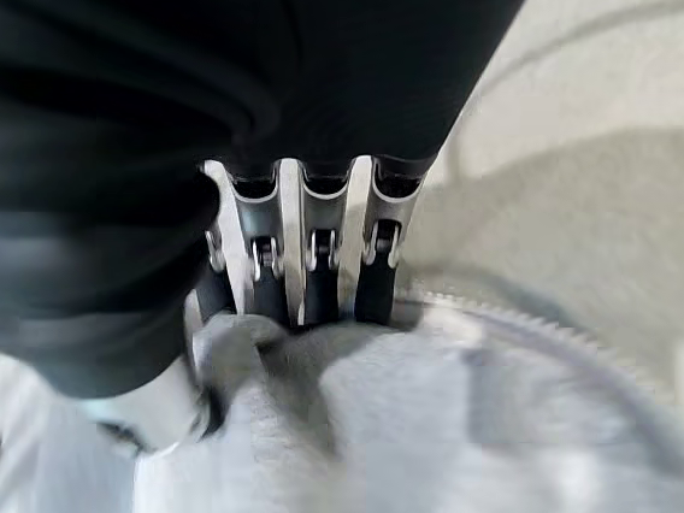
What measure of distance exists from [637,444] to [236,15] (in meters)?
0.127

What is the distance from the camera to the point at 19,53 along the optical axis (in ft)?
0.119

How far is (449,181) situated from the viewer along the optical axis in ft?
0.525

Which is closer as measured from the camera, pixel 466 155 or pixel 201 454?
pixel 201 454

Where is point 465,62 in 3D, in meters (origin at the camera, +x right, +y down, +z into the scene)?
(0.019, -0.031, 0.065)

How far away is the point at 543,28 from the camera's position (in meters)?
0.177

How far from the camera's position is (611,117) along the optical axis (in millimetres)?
140

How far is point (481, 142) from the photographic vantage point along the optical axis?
16.4 centimetres

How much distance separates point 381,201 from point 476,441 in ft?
0.229

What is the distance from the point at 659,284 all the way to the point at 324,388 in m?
0.093

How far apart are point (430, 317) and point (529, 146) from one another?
76 millimetres

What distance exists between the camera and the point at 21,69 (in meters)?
0.037

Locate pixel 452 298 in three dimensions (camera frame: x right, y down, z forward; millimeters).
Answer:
(37, 14, 130)

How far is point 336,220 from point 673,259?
91mm

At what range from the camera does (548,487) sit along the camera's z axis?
0.094 m

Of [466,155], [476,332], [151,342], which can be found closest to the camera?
[151,342]

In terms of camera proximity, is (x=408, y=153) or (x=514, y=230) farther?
(x=514, y=230)

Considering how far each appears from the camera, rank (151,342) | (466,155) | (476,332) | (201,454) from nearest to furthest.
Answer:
1. (151,342)
2. (201,454)
3. (476,332)
4. (466,155)

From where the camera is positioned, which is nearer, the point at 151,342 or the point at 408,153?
the point at 151,342

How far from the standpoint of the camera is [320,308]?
0.378 feet

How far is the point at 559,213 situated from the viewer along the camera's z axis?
0.432 feet

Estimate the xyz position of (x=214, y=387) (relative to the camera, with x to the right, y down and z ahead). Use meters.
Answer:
(-0.031, 0.032, 0.089)
